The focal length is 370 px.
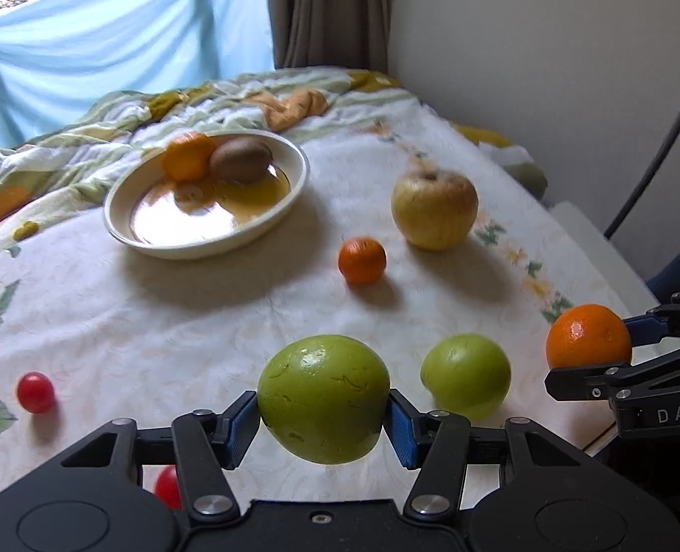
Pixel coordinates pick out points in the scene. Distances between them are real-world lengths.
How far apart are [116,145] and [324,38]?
3.029 ft

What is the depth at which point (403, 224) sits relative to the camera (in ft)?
0.920

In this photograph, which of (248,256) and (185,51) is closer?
(248,256)

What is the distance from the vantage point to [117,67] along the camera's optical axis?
3.535ft

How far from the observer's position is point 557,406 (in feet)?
0.671

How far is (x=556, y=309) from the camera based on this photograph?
259 millimetres

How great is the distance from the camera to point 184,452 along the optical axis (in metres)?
0.074

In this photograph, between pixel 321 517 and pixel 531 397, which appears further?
pixel 531 397

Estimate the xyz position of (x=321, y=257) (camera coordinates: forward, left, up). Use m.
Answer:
(0.288, 0.014, 0.015)

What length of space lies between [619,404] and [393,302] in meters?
0.171

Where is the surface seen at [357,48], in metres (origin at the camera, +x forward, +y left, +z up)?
(1.288, -0.080, 0.930)

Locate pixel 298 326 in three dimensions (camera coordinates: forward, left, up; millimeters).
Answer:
(244, 28, -34)

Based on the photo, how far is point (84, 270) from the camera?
0.276 metres

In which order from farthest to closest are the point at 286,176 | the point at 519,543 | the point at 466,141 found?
1. the point at 466,141
2. the point at 286,176
3. the point at 519,543

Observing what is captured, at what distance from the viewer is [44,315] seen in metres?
0.241

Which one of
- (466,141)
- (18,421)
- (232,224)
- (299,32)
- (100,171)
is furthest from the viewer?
(299,32)

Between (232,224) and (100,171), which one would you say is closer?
(232,224)

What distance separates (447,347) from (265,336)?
0.384ft

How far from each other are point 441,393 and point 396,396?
0.066 meters

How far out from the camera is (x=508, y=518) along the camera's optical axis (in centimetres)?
5.0

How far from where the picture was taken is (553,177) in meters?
0.778

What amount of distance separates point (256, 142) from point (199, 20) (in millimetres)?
1270

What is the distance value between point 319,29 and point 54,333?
4.561ft
